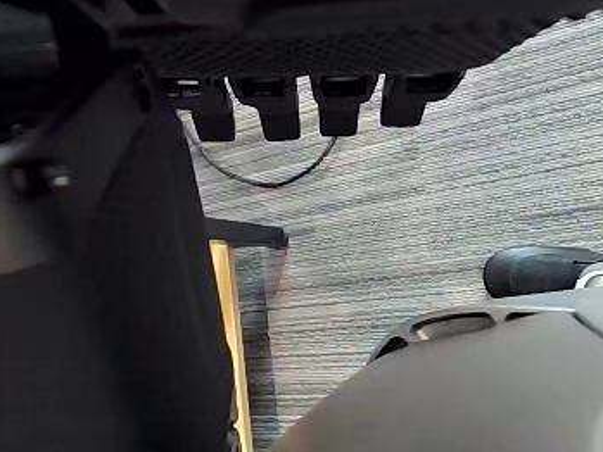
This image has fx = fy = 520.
Query: Does the point at (591, 433) or the point at (311, 264) sit farther from the camera?
Result: The point at (311, 264)
Query: Which is farther away in this picture, the point at (171, 90) or the point at (479, 209)?
Result: The point at (479, 209)
Query: Between the point at (171, 90) and the point at (479, 209), what's the distance?
Result: ~53cm
Query: The point at (533, 273) is how far from the point at (591, 433)?
Result: ~51cm
Query: The point at (515, 380) vs the point at (451, 287), which is nearer the lens?
Result: The point at (515, 380)
